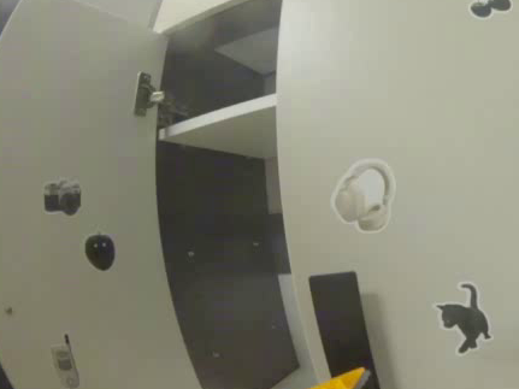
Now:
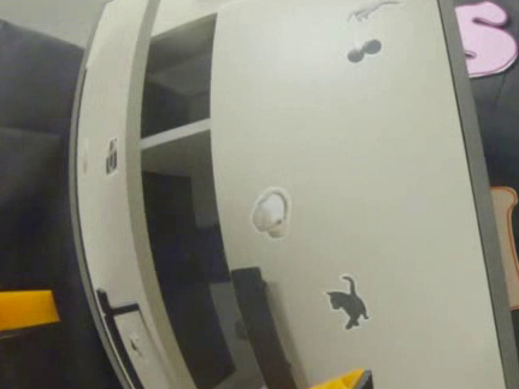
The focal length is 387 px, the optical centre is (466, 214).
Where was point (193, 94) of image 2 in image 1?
[267, 70]
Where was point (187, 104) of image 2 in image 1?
[255, 79]
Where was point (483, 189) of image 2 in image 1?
out of view
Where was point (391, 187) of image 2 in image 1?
out of view
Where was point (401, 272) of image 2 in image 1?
out of view
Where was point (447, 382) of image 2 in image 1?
out of view
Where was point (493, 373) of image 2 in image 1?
out of view
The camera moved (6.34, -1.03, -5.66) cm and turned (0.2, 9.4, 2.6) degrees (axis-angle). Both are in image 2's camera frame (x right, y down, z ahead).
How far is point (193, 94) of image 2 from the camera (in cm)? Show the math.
Same point in image 1: (267, 70)
Lens distortion: too large to triangulate
Depth by eye ~ 57.3 cm
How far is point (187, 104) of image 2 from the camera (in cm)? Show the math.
Same point in image 1: (255, 79)
Lens distortion: too large to triangulate
Depth by eye ~ 58.6 cm
